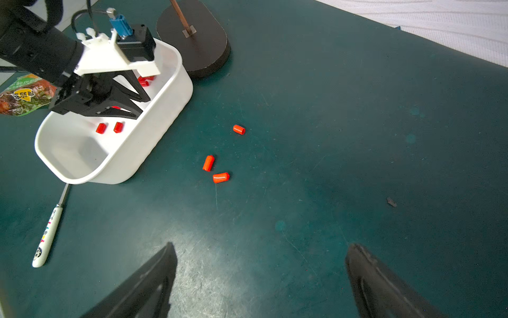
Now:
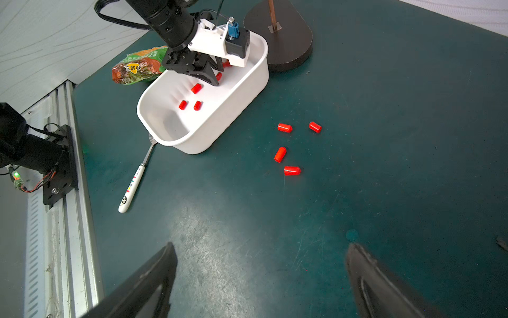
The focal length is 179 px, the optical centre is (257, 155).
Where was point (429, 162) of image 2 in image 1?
[335, 144]
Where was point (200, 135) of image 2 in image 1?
[118, 163]
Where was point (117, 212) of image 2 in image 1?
[32, 268]
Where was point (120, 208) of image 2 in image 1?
[34, 263]
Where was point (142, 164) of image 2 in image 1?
[58, 206]
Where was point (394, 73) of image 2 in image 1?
[303, 66]
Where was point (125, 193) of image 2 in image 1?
[39, 243]
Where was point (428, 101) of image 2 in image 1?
[331, 89]
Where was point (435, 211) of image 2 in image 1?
[343, 186]
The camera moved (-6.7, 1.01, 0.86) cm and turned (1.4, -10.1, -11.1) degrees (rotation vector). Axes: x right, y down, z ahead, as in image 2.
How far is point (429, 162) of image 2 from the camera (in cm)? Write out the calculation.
Same point in image 1: (335, 144)
Lens distortion: small
With the camera's turn undone = (335, 144) rotated by (-1.4, 10.1, 11.1) degrees = (376, 167)
Shift in x = 376 - 429 = -53 px
Pixels from centre = 376 - 257 = 119 px
Depth = (focal length × move right - pixels from centre × move ahead) / shift = (179 × (-6.7) - 119 × 0.86) / (-53) = (-1199.3 - 102.34) / (-53) = -1301.64 / (-53) = 24.6 cm
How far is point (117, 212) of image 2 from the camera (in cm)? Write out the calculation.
Same point in image 1: (32, 268)
Lens distortion: small, but non-square pixels can throw off triangulation
Depth ≈ 32.9 cm
